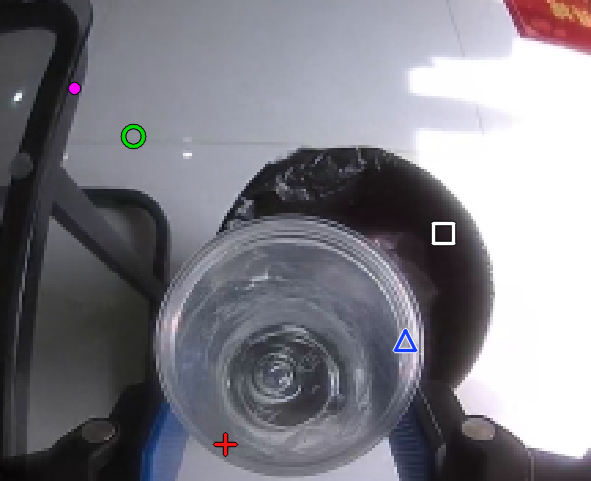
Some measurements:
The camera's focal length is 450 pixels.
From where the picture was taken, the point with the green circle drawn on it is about 29.8 inches away.
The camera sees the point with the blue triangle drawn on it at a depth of 3.6 inches.
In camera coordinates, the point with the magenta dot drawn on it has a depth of 11.1 inches.
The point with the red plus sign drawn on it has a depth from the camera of 3.5 inches.
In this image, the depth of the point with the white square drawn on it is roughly 18.1 inches.
